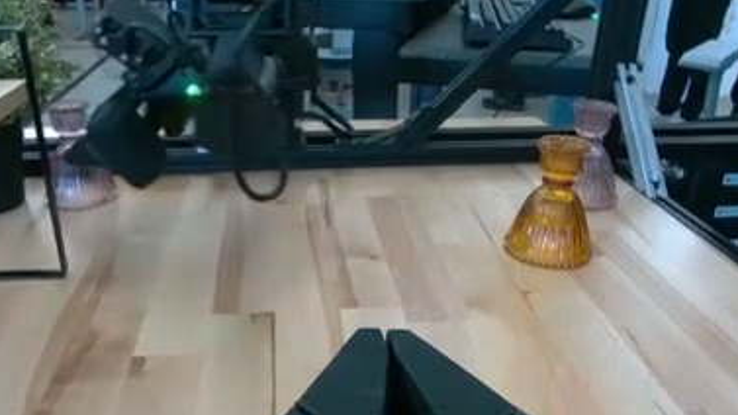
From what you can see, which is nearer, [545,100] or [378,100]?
[545,100]

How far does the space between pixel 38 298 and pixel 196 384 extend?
0.16 meters

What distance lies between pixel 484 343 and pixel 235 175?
0.32m

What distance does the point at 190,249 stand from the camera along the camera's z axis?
0.51 meters

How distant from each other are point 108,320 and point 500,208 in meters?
0.36

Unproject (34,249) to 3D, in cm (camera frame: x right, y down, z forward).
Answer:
(-27.3, 3.4, 49.7)

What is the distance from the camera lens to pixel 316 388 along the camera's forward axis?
0.08m

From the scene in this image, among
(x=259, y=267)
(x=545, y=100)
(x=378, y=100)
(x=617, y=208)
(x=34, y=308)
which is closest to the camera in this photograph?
(x=34, y=308)

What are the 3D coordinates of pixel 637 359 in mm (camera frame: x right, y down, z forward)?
(164, 94, 394)

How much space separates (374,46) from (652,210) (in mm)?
554

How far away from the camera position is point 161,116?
485 mm

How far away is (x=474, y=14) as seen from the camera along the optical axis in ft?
3.30

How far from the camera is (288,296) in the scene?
44.8 cm

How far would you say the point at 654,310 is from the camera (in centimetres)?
44.7

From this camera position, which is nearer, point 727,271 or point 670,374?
point 670,374

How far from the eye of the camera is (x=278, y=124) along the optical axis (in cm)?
45.5

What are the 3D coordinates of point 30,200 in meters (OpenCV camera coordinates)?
(-0.324, -0.007, 0.584)

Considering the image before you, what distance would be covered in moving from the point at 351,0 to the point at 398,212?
0.52 metres

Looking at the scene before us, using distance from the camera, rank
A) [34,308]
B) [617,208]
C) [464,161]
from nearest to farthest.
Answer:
1. [34,308]
2. [617,208]
3. [464,161]

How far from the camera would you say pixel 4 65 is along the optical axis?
0.48 metres

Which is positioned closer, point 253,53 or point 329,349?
point 329,349

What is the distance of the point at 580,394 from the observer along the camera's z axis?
363mm

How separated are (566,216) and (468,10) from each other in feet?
2.07
